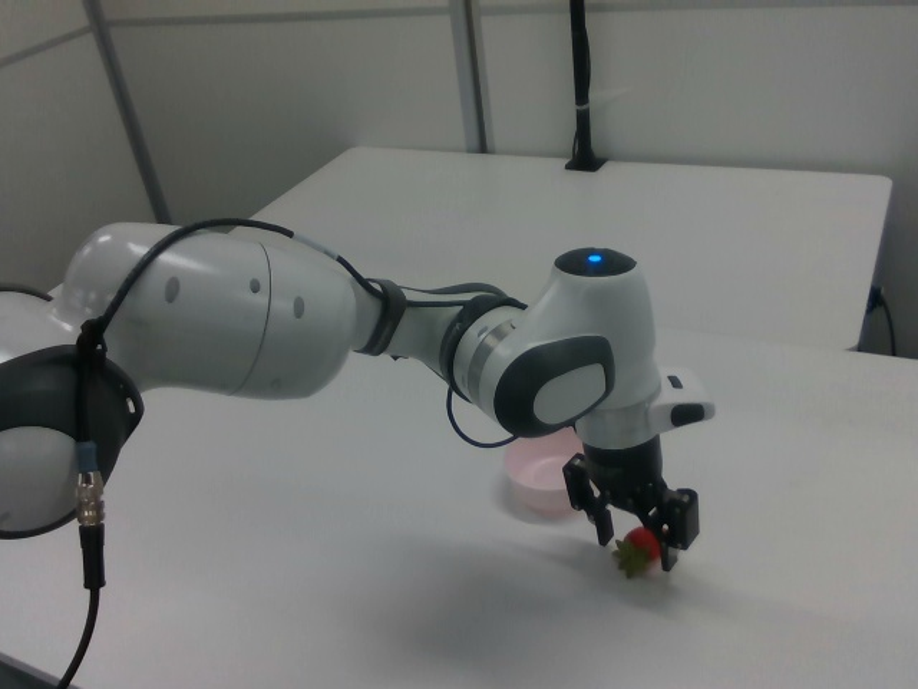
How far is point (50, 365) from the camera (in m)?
0.49
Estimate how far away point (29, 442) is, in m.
0.47
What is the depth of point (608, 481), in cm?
83.0
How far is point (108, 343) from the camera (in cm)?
52.8
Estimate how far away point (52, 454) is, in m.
0.48
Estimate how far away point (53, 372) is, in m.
0.49
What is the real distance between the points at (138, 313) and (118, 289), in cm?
1.8
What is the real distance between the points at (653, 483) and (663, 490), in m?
0.02
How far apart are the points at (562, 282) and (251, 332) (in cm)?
27.6
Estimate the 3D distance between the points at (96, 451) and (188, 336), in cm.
8.9
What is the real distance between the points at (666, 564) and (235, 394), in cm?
50.1
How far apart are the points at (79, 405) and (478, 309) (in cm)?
36.7
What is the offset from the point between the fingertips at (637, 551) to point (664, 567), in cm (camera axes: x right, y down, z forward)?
2.1, 0.8, -3.5
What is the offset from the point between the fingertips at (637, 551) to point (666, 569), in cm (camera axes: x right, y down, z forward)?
2.2, 0.9, -3.5
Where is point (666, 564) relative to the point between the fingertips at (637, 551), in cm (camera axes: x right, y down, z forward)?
2.1, 0.4, -3.9
